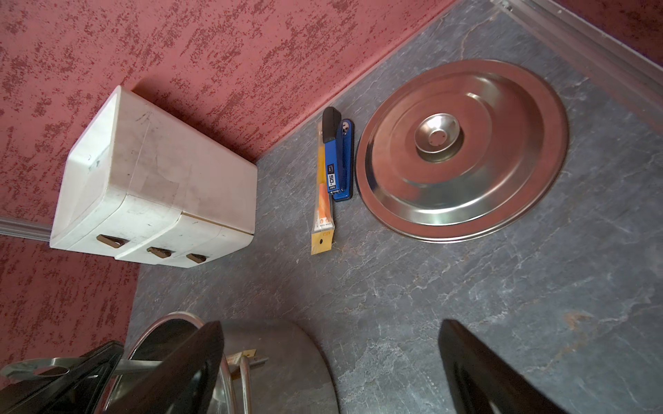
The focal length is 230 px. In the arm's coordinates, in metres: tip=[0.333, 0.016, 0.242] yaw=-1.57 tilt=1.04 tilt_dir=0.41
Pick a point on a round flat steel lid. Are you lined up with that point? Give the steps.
Round flat steel lid: pixel (462, 150)
Where the gripper would land, going straight down: (441, 327)
Offset right in the image ≈ 0.065 m
Offset up in the image ≈ 0.192 m
Image right, in the arm's axes = (cos(yaw), sin(yaw)) = (cos(-1.57), sin(-1.57)) = (0.001, -1.000)
Image up, in the arm's axes = (-sin(yaw), cos(yaw)) = (1.000, 0.001)
Move = offset right * image right + offset up * image up = 0.065 * (0.001, -1.000) + 0.192 * (1.000, 0.001) = (0.192, -0.065) m
Goal = tip + move = (0.333, 0.016) + (0.192, -0.065) = (0.525, -0.049) m
Distance to move = sqrt(0.192^2 + (-0.065)^2) = 0.203 m
Lined up (within 0.02 m)? 0.203 >= 0.02, so no
